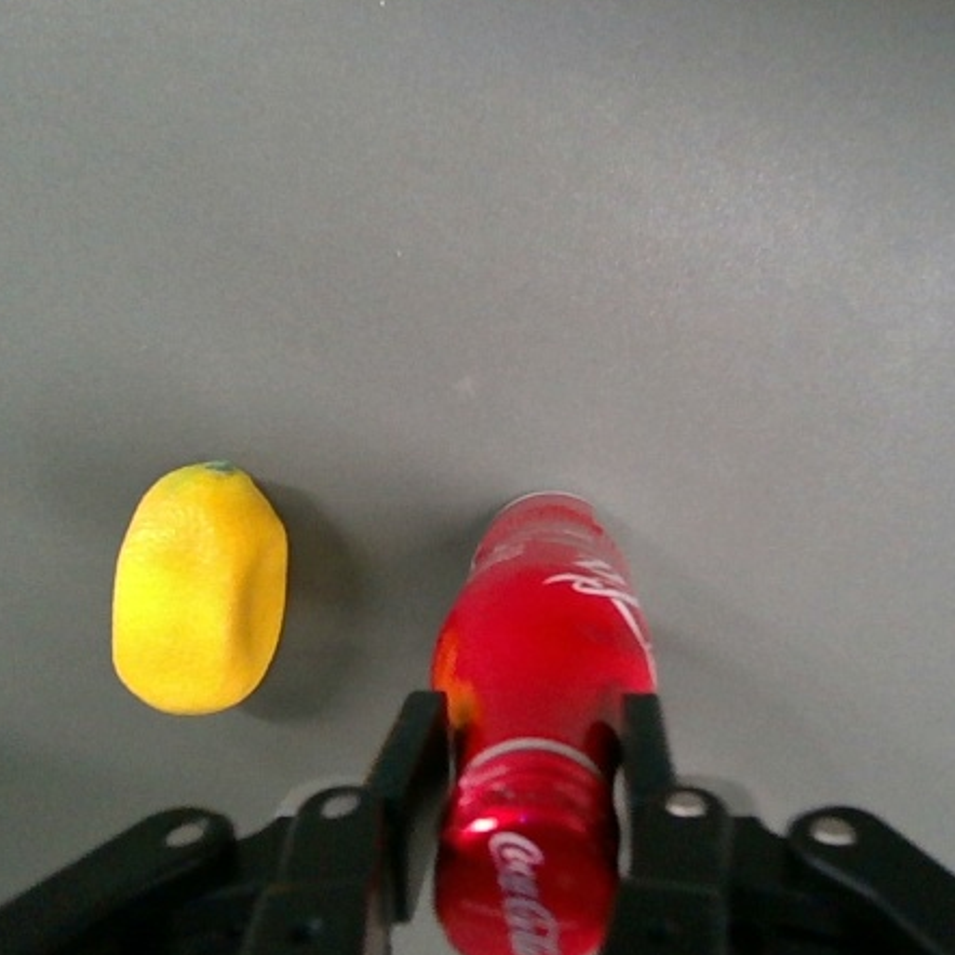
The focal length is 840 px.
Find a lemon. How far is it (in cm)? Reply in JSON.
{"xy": [204, 549], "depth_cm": 23.5}
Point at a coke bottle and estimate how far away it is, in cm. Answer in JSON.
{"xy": [541, 655], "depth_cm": 15.1}
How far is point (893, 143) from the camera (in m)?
0.27
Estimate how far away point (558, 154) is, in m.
0.27
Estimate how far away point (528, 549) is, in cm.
20.1
